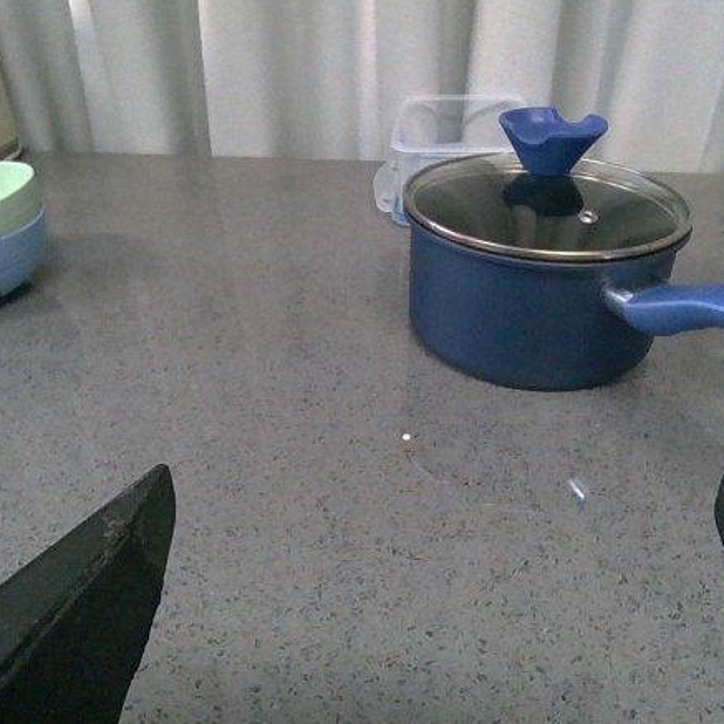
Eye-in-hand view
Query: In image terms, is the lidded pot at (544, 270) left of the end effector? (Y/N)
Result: N
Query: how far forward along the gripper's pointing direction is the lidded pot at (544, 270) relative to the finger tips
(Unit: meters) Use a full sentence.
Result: Only counting the approach direction, the lidded pot at (544, 270) is forward of the fingertip plane by 0.235 meters.
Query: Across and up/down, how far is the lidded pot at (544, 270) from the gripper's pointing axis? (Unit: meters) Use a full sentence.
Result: In the end effector's frame, pointing the fingers straight at the lidded pot at (544, 270) calls for a shift of 0.076 meters right and 0.071 meters down.
